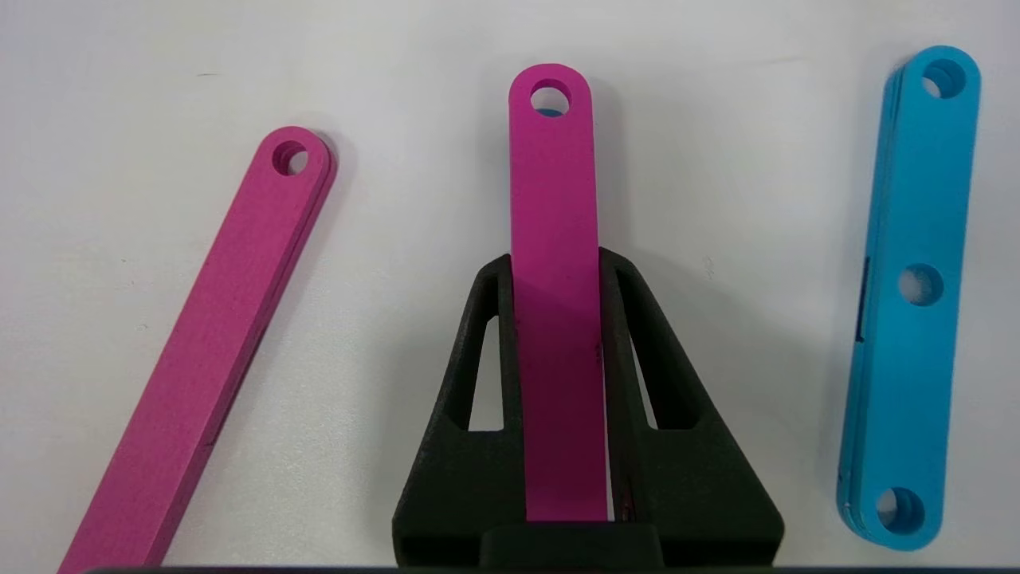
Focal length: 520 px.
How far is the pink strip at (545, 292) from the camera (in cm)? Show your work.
Physical size ≈ 1.9 cm
Endpoints: (514, 294), (599, 291)
Size in pixels = √((599 - 514)² + (294 - 291)²) = 85 px
Depth = focal length × physical size / size in pixels = 520 × 1.9 / 85 = 11.6 cm
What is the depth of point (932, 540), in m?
0.110
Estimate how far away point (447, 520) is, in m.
0.072
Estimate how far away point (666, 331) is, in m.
0.102
